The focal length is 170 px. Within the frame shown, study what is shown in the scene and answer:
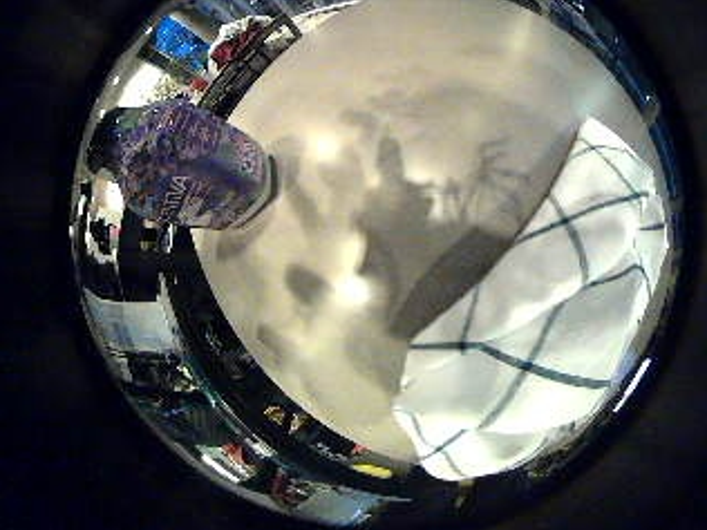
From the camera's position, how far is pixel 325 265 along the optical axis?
136 millimetres

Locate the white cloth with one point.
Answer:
(544, 311)

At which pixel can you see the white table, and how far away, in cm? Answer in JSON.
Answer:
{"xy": [432, 99], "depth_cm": 8.4}

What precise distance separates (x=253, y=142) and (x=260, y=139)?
69 mm

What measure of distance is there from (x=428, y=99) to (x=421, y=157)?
62 mm

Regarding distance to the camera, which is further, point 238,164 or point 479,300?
point 238,164

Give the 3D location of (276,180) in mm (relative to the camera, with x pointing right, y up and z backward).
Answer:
(-83, 83, -152)

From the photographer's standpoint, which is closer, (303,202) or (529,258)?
(529,258)

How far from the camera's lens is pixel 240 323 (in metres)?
0.195

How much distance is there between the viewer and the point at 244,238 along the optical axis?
0.176 meters

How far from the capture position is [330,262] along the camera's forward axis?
0.441 feet

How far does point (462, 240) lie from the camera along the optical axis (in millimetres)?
96

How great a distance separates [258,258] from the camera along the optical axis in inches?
6.63

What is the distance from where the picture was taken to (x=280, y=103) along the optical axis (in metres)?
0.148

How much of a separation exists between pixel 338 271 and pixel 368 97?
162mm

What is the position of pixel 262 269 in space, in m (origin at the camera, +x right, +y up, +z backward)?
(-0.094, -0.008, -0.167)

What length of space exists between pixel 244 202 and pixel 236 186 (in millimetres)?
19

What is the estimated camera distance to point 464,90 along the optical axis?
0.071 metres

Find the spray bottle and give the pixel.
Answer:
(193, 159)

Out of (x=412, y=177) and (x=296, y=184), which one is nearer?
(x=412, y=177)
